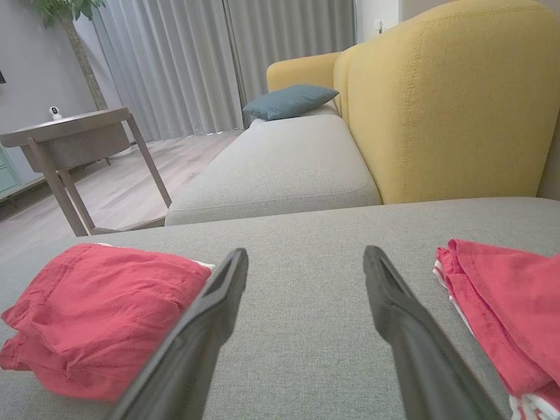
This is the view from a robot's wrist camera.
Q: How far do you reckon the spot at pixel column 315, row 20 is from the spot at pixel column 360, row 278? Measure in feet. Return JSON.
A: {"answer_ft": 12.2}
Q: the depth at the spot at pixel column 296, row 297? Measure in feet. Return JSON.
A: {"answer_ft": 1.0}
Q: Determine whether the spot at pixel column 29, row 239 is positioned at a distance of less than 10 ft from the camera. Return JSON.
A: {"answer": true}
